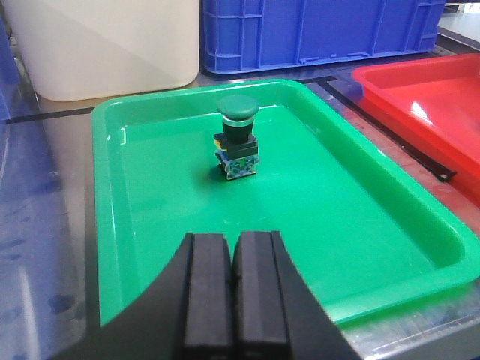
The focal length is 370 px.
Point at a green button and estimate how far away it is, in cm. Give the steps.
Pixel: (235, 106)
Edges: (217, 107), (259, 107)
Span in pixels = 259 - 217 = 42 px
Real span: about 3.7 cm
Distance = focal length * real span / span in pixels = 370 * 3.7 / 42 = 32.6 cm
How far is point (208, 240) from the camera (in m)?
0.105
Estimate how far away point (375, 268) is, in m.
0.281
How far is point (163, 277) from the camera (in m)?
0.088
